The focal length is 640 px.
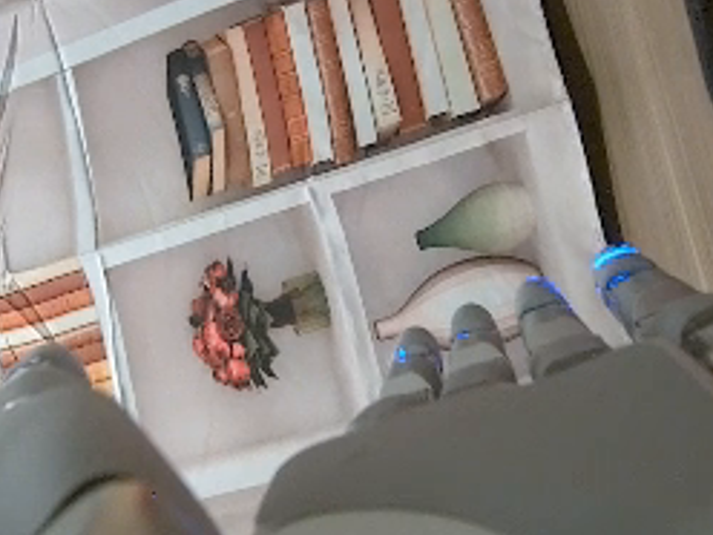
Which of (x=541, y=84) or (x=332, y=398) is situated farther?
(x=332, y=398)

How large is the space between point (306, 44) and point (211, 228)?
0.154 meters

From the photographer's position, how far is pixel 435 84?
46.5 centimetres

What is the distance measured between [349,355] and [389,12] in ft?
0.793

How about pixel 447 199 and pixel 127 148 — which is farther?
pixel 127 148

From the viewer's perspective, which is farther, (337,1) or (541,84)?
(337,1)

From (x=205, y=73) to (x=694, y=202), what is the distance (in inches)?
14.22

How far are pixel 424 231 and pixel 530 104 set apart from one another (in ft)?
0.356

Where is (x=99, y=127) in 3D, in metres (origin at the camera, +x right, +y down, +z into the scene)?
(-0.222, -0.110, 0.522)

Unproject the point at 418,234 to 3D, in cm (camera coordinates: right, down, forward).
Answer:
(4.3, -2.4, 47.6)

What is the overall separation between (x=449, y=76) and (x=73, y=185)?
322mm

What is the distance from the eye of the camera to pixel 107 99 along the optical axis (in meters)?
0.522

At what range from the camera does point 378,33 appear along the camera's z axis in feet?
1.583

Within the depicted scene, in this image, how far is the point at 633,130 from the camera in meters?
0.386

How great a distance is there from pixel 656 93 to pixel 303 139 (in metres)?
0.245

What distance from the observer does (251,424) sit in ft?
1.643

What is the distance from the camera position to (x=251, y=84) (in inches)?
19.73

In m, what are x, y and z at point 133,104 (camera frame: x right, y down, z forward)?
(-0.191, -0.127, 0.518)

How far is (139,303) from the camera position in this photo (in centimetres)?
51.2

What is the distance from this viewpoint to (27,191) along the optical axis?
531mm

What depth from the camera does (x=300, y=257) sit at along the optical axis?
1.611 feet
